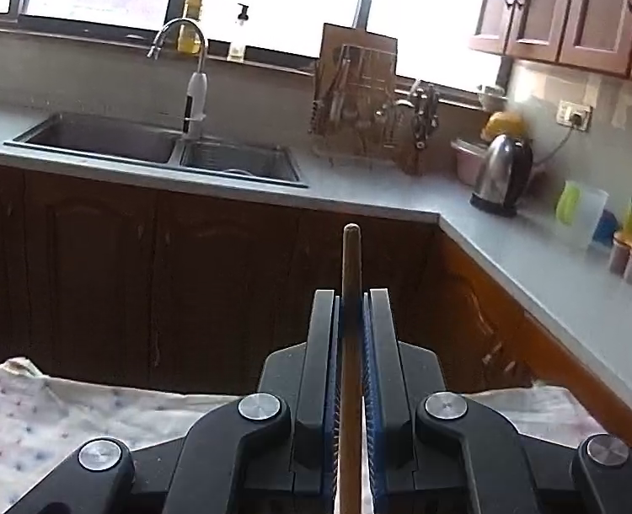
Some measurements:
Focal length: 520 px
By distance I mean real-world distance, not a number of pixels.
1. The spot at <522, 362> from the spot at <587, 267>, distance?
0.35 metres
2. The spot at <273, 38> from the spot at <507, 143>, distance?
0.94 metres
3. The spot at <189, 319> from the spot at <10, 209>, distance?
0.55 metres
4. depth of the spot at <189, 319>
1.35 metres
5. Could you figure out which of the spot at <522, 362> and the spot at <10, 209> is farther away?
the spot at <10, 209>
